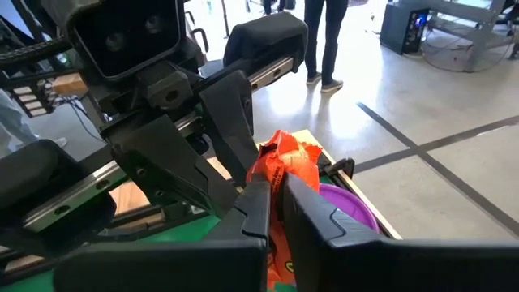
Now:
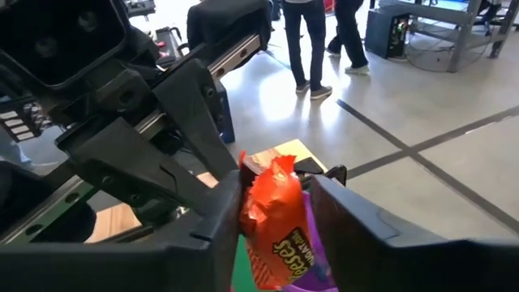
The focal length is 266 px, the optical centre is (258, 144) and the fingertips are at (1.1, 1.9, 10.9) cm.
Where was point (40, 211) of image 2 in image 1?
[71, 193]
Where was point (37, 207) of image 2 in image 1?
[69, 189]
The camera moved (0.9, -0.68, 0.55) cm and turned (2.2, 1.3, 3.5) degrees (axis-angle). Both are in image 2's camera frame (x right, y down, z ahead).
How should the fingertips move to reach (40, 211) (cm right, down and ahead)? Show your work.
Match in image 1: (71, 193)
Lens distortion: too large to triangulate
Depth by eye ≈ 12.7 cm
Right of the camera ≈ -10.6 cm
Down from the camera ≈ 3.3 cm
From the fingertips = (right, down, depth) − fingertips = (-10.6, 3.3, 12.7) − (1.1, 1.9, 10.9) = (-11.7, 1.4, 1.8) cm
Between the fingers? no
